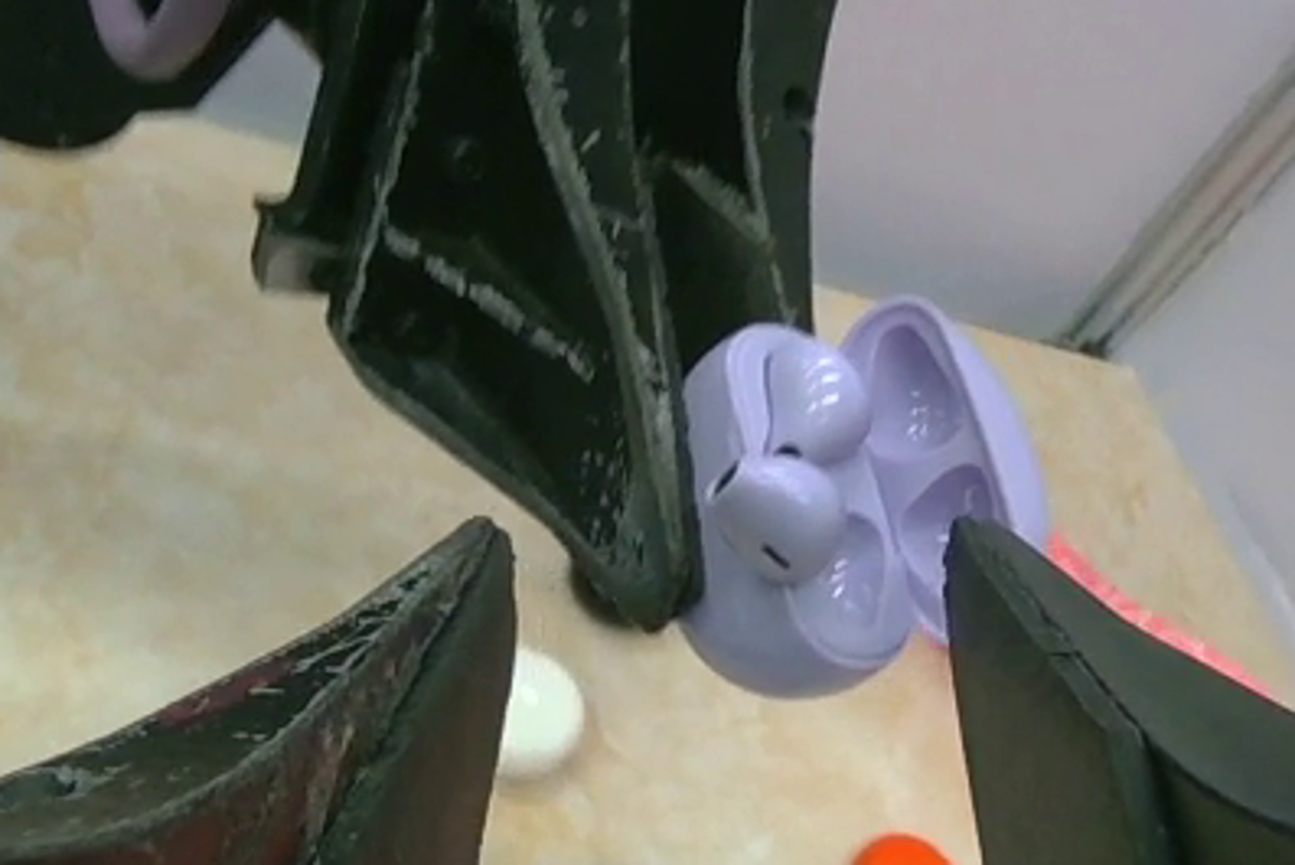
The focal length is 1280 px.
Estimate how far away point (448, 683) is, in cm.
11.3
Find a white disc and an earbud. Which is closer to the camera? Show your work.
White disc: at (546, 713), depth ≈ 46.2 cm
Earbud: at (777, 507), depth ≈ 15.6 cm
Compare the depths: 15.6 < 46.2
Answer: earbud
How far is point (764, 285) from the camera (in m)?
0.196
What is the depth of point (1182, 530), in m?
0.801
